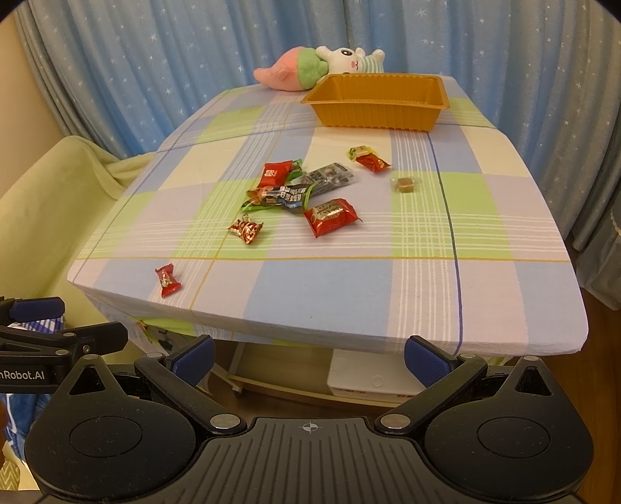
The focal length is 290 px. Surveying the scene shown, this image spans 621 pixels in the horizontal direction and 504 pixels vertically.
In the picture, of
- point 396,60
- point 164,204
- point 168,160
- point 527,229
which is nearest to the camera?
point 527,229

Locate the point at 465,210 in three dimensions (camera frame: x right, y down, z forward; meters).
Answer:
(0.206, -0.077, 0.342)

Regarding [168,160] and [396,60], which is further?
[396,60]

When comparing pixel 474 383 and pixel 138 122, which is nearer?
pixel 474 383

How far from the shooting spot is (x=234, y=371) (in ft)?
3.04

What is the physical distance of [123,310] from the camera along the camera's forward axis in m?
0.42

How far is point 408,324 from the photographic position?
265 millimetres

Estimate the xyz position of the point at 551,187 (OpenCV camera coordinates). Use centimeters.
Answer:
(115.7, -39.1, 99.1)

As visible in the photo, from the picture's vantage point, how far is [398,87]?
55.6 cm

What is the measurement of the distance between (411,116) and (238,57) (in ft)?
2.47

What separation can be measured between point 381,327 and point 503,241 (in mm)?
192

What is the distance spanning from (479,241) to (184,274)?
37.5cm

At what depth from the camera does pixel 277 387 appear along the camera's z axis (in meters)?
0.84

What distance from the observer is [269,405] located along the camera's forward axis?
902 millimetres

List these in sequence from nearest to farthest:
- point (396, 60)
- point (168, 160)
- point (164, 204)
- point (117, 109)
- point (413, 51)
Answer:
point (164, 204) → point (168, 160) → point (413, 51) → point (396, 60) → point (117, 109)

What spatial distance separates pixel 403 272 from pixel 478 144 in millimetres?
339

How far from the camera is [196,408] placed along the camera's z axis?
0.06 metres

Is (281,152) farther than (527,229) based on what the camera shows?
Yes

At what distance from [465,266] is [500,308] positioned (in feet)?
0.20

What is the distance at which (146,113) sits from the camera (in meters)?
1.07

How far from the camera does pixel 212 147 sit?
1.916ft

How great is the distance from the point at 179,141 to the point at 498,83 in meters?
1.08

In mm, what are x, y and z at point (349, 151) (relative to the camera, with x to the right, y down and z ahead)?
(67, -198, 460)
